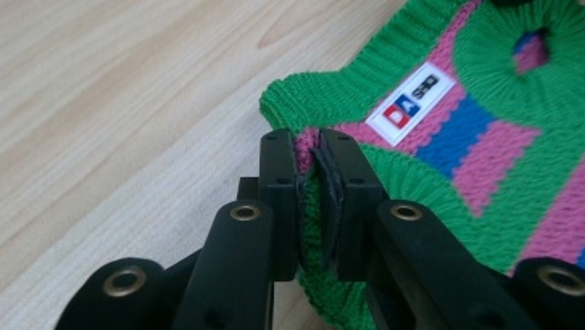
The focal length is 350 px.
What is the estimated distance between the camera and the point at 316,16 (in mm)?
163

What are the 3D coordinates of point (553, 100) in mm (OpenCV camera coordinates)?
(92, -23, 126)

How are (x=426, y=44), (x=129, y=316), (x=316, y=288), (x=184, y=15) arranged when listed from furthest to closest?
(x=184, y=15)
(x=426, y=44)
(x=316, y=288)
(x=129, y=316)

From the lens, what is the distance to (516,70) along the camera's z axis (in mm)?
141

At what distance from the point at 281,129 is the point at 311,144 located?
0.036 feet

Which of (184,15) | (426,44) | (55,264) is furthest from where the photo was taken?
(184,15)

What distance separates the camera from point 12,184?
12.9 centimetres

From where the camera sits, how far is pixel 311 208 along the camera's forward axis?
0.100 m

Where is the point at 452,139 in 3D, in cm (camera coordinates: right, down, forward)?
(5.3, -0.9, 11.8)

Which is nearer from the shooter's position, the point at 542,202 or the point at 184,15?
the point at 542,202

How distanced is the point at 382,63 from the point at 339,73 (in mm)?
17

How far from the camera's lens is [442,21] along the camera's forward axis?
0.138 metres

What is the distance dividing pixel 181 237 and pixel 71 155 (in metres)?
0.058

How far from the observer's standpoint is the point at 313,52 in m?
0.154

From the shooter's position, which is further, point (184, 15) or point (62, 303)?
point (184, 15)

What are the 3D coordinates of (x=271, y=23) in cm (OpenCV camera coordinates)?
(-1.0, -6.6, 16.1)

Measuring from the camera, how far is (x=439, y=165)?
112mm

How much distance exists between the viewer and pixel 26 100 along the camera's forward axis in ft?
0.472

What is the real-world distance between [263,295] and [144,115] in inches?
4.42

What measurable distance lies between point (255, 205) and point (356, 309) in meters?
0.043

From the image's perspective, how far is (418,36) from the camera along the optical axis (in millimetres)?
139

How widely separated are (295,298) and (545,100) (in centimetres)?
11.2

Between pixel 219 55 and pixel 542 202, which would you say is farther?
pixel 219 55
